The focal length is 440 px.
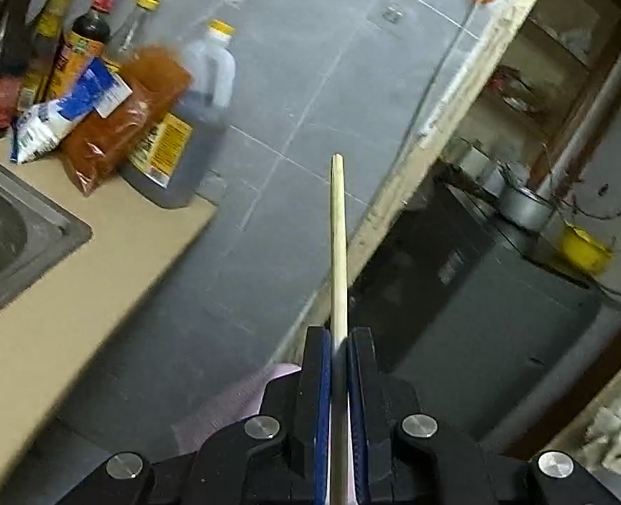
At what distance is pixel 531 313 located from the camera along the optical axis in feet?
3.655

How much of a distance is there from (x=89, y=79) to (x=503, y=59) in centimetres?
178.4

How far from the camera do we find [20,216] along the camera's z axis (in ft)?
1.305

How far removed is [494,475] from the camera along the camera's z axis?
6.9 cm

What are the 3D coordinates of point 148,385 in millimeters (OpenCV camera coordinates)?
(-331, 273, 834)

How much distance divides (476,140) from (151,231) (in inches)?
68.09

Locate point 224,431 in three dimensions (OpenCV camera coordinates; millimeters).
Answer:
(-17, 35, 80)

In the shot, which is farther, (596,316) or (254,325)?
(596,316)

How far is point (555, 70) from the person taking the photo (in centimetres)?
169.9

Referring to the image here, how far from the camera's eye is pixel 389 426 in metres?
0.080

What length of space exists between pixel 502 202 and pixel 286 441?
1.440 m

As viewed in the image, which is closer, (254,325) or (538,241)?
(254,325)

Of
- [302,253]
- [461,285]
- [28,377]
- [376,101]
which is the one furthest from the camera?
[461,285]

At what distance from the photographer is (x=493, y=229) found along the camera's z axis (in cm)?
114.2

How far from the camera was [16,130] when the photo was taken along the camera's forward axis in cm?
47.6

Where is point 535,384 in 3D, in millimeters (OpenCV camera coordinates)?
(704, 430, 1235)

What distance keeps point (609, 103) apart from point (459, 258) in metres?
1.161

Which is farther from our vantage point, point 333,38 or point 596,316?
point 596,316

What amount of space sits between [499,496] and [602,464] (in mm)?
944

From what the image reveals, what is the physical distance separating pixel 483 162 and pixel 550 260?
785 mm

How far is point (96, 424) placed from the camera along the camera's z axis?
0.905 m

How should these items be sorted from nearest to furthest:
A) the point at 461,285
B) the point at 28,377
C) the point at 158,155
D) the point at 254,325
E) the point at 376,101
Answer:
1. the point at 28,377
2. the point at 158,155
3. the point at 376,101
4. the point at 254,325
5. the point at 461,285

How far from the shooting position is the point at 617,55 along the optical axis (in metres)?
1.490
